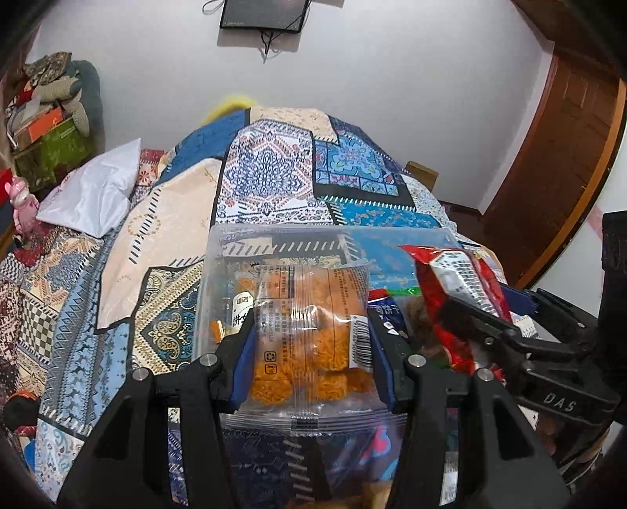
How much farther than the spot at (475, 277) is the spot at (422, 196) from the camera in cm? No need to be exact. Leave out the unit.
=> 39
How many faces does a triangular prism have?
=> Five
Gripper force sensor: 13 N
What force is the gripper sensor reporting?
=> 13 N
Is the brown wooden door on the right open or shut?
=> It looks shut
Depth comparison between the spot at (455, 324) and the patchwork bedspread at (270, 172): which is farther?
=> patchwork bedspread at (270, 172)
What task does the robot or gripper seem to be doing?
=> Moving snack packets into or out of a clear bin
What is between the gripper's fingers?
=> A clear packet of orange-brown snacks
